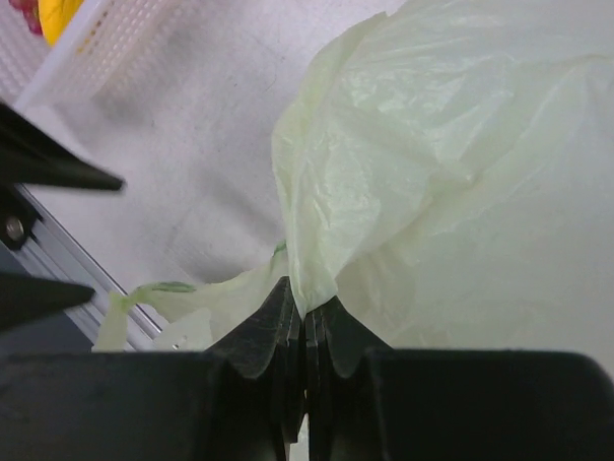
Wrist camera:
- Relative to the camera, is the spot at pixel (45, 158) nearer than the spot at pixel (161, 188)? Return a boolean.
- True
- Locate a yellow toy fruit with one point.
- (62, 7)
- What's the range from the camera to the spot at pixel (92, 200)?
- 465 mm
